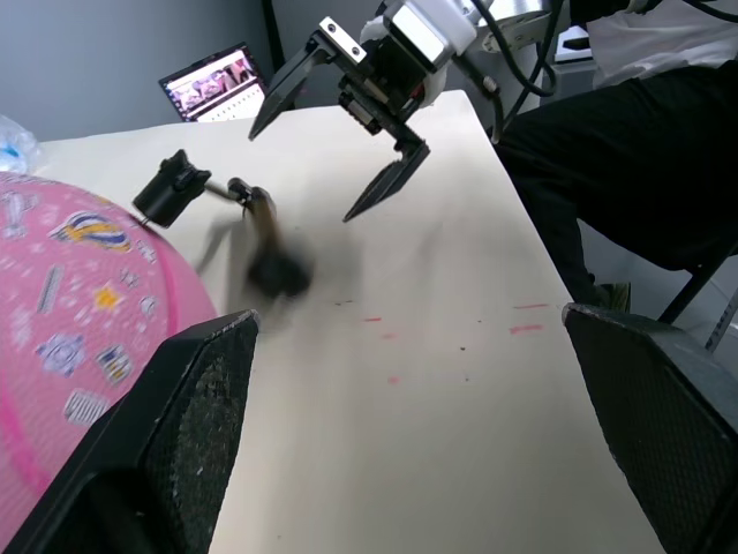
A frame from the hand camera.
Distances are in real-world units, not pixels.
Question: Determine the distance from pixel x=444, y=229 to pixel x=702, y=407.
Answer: 32.6cm

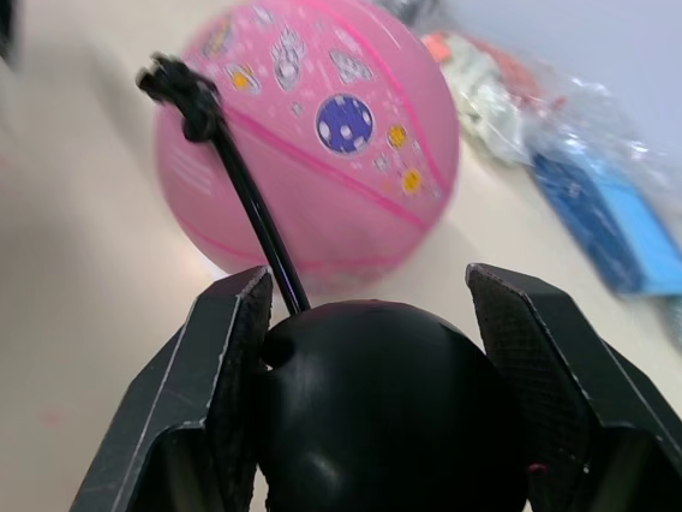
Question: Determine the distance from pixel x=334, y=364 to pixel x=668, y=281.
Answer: 49.1cm

